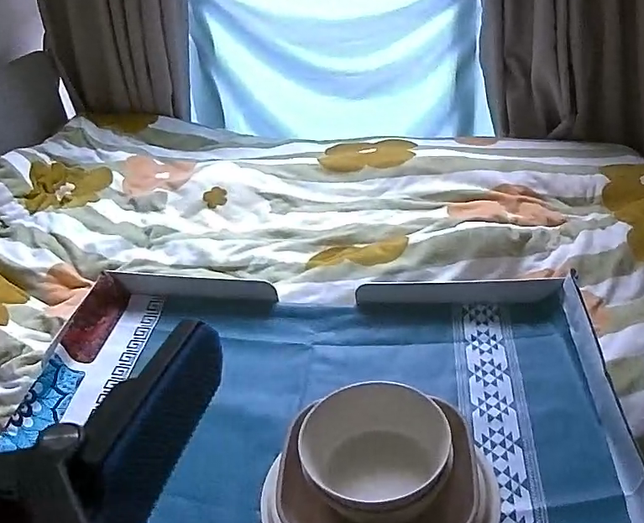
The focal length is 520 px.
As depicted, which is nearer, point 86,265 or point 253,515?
point 253,515

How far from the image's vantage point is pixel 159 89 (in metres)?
1.710

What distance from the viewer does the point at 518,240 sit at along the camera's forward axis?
960mm

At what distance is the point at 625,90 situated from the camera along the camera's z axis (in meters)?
1.339

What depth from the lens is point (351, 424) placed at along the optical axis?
0.389 meters

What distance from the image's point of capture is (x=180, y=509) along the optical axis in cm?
43.8

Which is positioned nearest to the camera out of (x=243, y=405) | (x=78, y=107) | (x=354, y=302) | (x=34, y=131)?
(x=243, y=405)

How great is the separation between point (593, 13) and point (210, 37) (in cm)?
128.6

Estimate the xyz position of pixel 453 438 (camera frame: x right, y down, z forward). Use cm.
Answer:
(9.5, 13.9, 37.1)

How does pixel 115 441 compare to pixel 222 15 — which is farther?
pixel 222 15

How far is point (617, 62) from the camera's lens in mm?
1288

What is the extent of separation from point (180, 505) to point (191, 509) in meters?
0.013

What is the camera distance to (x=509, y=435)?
18.27 inches

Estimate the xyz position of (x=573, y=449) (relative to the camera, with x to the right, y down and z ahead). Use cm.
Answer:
(22.9, 19.2, 43.2)

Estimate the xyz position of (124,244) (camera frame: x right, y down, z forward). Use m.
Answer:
(-0.477, -0.025, 1.176)

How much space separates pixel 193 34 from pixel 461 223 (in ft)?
4.095

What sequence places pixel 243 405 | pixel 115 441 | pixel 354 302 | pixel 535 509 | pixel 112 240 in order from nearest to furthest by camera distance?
1. pixel 115 441
2. pixel 535 509
3. pixel 243 405
4. pixel 354 302
5. pixel 112 240

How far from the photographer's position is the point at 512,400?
0.500 metres

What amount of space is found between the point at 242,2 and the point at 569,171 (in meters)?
1.203

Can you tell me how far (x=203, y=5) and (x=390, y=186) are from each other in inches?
39.00

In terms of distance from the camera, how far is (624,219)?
0.944m

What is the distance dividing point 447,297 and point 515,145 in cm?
92.8

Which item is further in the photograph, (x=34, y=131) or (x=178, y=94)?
(x=178, y=94)
